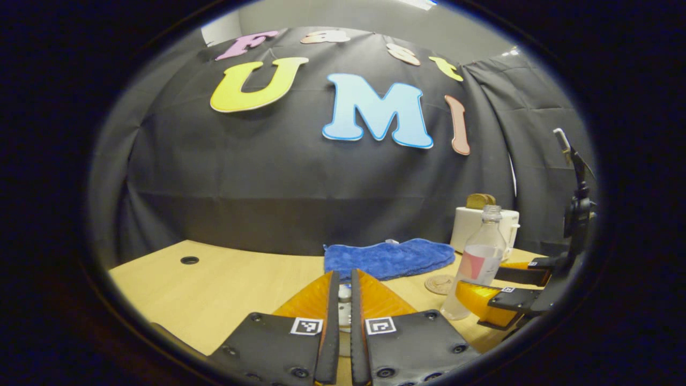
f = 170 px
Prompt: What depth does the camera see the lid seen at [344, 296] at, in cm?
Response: approx. 9.0 centimetres

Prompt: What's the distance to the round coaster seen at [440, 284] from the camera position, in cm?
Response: approx. 27.8 centimetres

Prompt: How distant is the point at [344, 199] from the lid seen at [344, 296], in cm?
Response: approx. 39.8 centimetres

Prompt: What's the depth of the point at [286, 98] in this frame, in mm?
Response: approx. 437 millimetres

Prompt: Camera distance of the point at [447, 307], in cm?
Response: approx. 16.0 centimetres

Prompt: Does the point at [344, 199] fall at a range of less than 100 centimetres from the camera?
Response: yes

